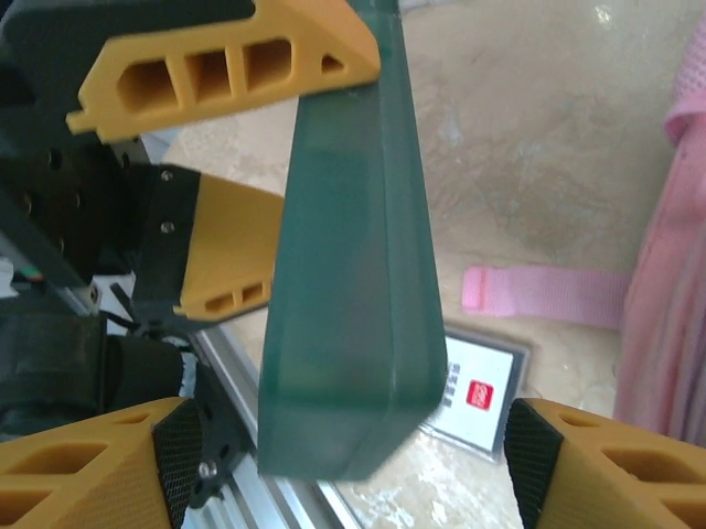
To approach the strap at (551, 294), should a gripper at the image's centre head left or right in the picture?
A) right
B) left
A)
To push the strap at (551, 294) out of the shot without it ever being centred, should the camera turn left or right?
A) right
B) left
B)
